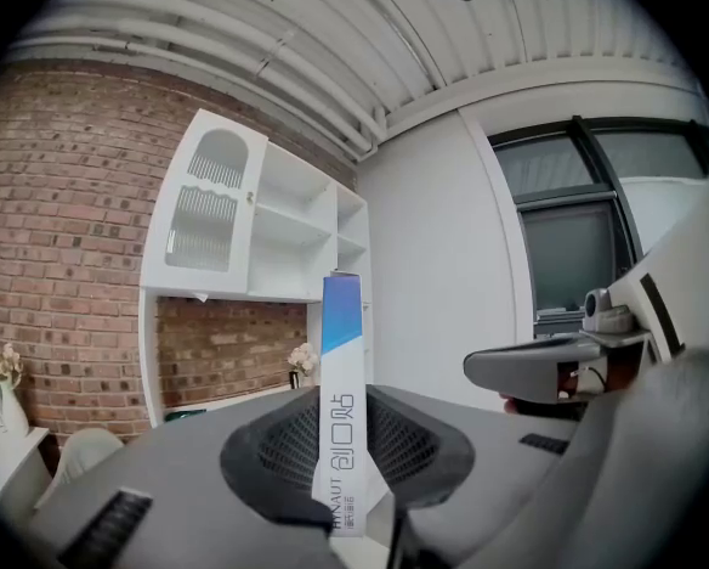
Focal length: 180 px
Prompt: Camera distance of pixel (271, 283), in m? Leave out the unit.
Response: 0.835

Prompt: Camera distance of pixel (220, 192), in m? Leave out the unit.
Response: 0.463

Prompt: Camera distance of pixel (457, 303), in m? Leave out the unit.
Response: 1.028

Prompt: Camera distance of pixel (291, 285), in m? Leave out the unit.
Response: 0.925

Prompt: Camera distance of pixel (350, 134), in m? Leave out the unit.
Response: 1.188

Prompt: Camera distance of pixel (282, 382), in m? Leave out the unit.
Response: 0.874

